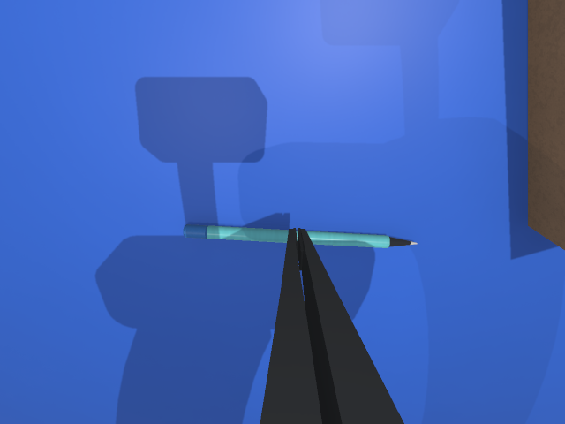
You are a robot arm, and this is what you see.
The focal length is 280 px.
pixel 87,255 camera range	18.6 centimeters.
depth at pixel 525,299	20.1 centimeters.
foreground pick, pixel 364,82 vs the pen located at 282,236	Pixel 364,82.
